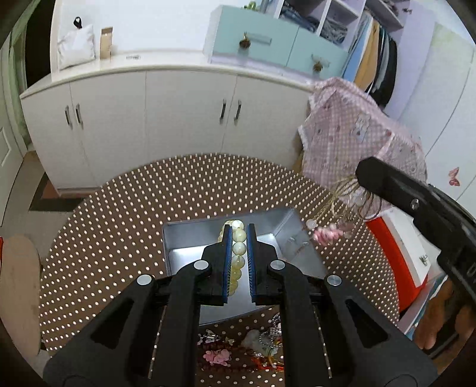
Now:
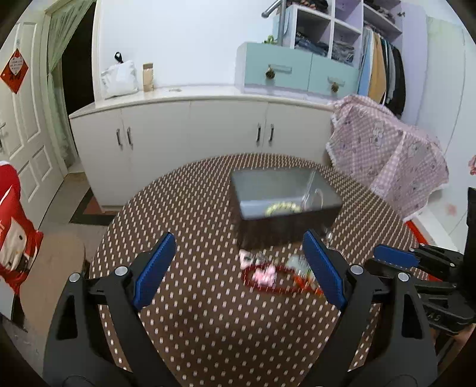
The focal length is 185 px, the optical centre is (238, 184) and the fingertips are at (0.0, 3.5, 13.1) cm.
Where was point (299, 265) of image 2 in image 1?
[258, 344]
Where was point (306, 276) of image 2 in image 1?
[265, 357]
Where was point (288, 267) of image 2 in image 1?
[244, 347]
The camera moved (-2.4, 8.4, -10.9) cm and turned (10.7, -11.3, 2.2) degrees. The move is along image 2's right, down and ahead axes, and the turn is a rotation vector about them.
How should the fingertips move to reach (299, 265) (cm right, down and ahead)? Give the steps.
In image 1: (258, 344)
Lens distortion: too large to triangulate
Estimated depth ≈ 20.6 cm
Right of the camera ≈ 7.5 cm
Down from the camera ≈ 10.1 cm
From the fingertips = (right, down, depth) − fingertips = (7.5, 10.1, 20.6) − (0.0, 3.5, 13.1) = (7.5, 6.6, 7.5) cm
Would the fingertips close on that exact spot? no
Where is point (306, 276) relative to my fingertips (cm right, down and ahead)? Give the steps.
In image 1: (265, 357)
Lens distortion: too large to triangulate
Estimated depth ≈ 19.4 cm
Right of the camera ≈ 8.2 cm
Down from the camera ≈ 11.2 cm
From the fingertips = (right, down, depth) − fingertips = (8.2, 11.2, 19.4) − (0.0, 3.5, 13.1) = (8.2, 7.7, 6.3) cm
Would the fingertips close on that exact spot? no
